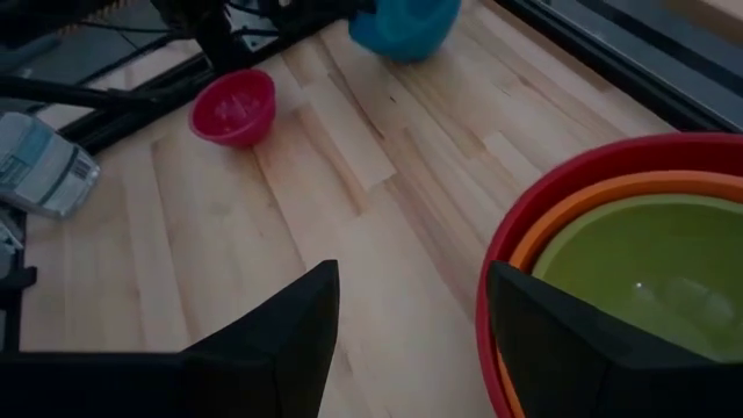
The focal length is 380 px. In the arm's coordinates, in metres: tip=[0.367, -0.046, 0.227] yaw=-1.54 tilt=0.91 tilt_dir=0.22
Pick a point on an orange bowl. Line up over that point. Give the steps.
Orange bowl: at (702, 184)
Where the gripper would land: (459, 376)
Gap right in the picture ≈ 0.172 m
Gap up in the picture ≈ 0.098 m
Picture right, in the arm's axes = (cos(yaw), sin(yaw)) = (cos(-1.54), sin(-1.54)) = (0.031, -1.000)
Picture up, in the arm's axes = (-sin(yaw), cos(yaw)) = (1.000, 0.031)
Move = gap right · picture right + gap up · picture up = 0.172 · (0.031, -1.000) + 0.098 · (1.000, 0.031) = (0.103, -0.169) m
New position = tip + move = (0.367, -0.046) + (0.103, -0.169) = (0.470, -0.215) m
Distance to move = √(0.103² + (-0.169)²) = 0.198 m
Lined up to begin with (within 0.02 m)? 0.198 ≥ 0.02, so no
